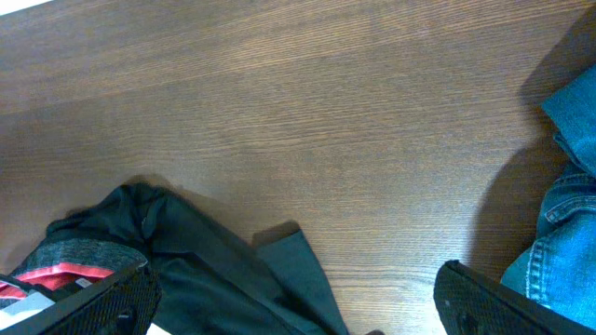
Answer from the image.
(1) What is the depth value of the point at (426, 206)?
[1] 56.2 centimetres
[2] 32.9 centimetres
Solution: 2
(2) What is the depth value of the point at (21, 257)?
[1] 48.5 centimetres
[2] 23.9 centimetres
Solution: 1
(3) What is the depth value of the point at (480, 28)?
[1] 15.9 centimetres
[2] 115.0 centimetres
[3] 59.4 centimetres
[4] 30.7 centimetres
Solution: 4
(4) What is the depth value of the point at (503, 42)?
[1] 30.3 centimetres
[2] 20.5 centimetres
Solution: 1
(5) What is the depth value of the point at (580, 167)?
[1] 26.0 centimetres
[2] 56.1 centimetres
Solution: 1
(6) What is the depth value of the point at (459, 113)?
[1] 31.7 centimetres
[2] 11.3 centimetres
[3] 22.5 centimetres
[4] 16.0 centimetres
Solution: 1
